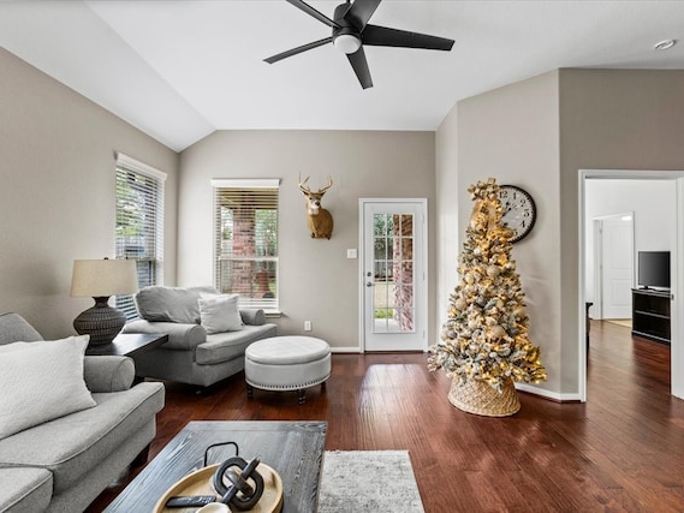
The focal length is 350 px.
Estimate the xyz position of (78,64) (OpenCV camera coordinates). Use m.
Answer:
(-2.04, -1.50, 2.83)

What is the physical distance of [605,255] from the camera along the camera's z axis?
685 cm

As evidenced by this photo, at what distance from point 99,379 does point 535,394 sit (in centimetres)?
340

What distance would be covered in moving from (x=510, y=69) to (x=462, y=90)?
0.51 metres

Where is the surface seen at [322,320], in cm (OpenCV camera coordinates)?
(-24, 83, 460)

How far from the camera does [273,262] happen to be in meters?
4.67

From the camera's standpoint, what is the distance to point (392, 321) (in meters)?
4.58

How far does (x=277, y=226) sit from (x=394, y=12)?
2.86 metres

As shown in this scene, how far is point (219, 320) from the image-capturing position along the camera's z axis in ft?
12.1

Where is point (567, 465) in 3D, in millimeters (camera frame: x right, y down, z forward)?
(1395, 1288, 2096)

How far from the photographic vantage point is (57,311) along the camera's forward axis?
2.91 meters

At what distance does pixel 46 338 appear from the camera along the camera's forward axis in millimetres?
2812

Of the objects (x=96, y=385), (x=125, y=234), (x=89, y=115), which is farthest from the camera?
(x=125, y=234)

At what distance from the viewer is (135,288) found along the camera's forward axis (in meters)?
2.93

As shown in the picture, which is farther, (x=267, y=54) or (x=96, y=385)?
(x=267, y=54)

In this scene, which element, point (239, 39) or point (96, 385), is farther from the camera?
point (239, 39)

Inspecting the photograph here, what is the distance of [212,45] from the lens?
111 inches

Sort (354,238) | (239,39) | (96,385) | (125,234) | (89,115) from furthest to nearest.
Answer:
(354,238) → (125,234) → (89,115) → (239,39) → (96,385)

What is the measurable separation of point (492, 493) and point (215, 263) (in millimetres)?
3924

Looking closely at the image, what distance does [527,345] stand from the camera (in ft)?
9.00

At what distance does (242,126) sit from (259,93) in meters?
1.01

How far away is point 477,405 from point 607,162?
242 centimetres
